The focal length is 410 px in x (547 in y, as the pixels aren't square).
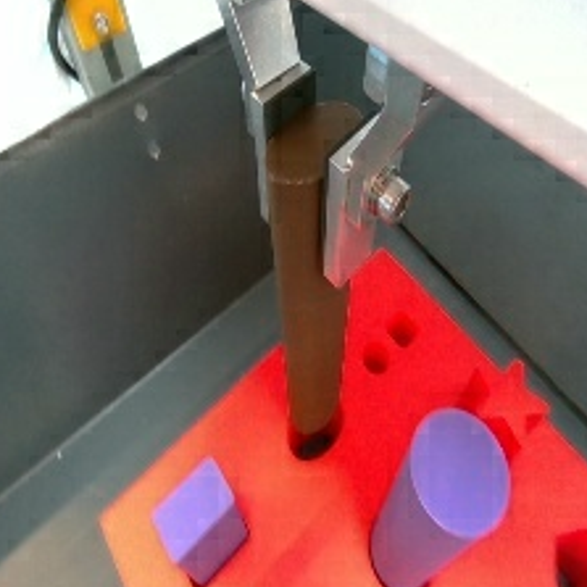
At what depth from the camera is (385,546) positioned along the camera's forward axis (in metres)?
0.184

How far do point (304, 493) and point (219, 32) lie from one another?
0.719 feet

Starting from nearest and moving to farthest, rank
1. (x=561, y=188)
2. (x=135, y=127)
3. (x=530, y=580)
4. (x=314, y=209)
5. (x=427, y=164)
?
1. (x=314, y=209)
2. (x=530, y=580)
3. (x=135, y=127)
4. (x=561, y=188)
5. (x=427, y=164)

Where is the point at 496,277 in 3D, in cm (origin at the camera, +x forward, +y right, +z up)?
(32.8, 16.3, 0.9)

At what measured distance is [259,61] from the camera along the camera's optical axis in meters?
0.125

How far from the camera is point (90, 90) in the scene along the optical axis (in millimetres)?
286

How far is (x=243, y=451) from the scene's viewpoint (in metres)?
0.242

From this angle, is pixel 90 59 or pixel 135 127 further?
pixel 90 59

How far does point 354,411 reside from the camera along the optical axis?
252mm

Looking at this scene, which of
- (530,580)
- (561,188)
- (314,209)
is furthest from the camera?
(561,188)

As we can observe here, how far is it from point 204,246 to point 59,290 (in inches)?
3.95

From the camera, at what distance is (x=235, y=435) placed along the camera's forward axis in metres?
0.247

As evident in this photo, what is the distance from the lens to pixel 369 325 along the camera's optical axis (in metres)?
0.279

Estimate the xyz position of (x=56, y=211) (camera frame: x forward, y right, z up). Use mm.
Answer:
(243, -140, 36)

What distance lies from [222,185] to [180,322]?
3.45 inches

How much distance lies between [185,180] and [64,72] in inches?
4.10

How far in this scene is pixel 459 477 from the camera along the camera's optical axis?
0.134 m

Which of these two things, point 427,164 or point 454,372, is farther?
point 427,164

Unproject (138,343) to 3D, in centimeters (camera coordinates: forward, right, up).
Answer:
(30.7, -11.6, -2.8)

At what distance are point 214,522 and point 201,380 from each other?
0.483 feet

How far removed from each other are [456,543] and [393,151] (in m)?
0.096

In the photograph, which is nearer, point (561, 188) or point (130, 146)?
point (130, 146)

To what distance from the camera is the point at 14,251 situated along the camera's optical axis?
237mm
